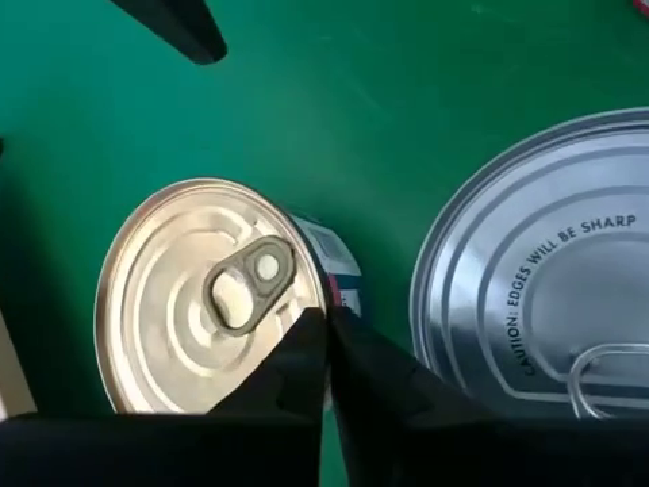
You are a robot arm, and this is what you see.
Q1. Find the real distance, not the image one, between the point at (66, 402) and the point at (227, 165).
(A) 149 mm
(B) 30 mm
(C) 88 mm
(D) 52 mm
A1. A

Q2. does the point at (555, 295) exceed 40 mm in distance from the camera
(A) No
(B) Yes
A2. B

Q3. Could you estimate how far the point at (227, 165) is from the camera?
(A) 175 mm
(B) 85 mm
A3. A

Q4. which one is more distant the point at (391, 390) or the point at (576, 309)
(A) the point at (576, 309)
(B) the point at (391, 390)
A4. A

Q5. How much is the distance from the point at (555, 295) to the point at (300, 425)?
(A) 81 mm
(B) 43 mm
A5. A

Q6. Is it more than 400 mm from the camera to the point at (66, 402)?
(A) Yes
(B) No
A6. B

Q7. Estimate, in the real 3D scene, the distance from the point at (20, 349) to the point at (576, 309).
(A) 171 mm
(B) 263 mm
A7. B

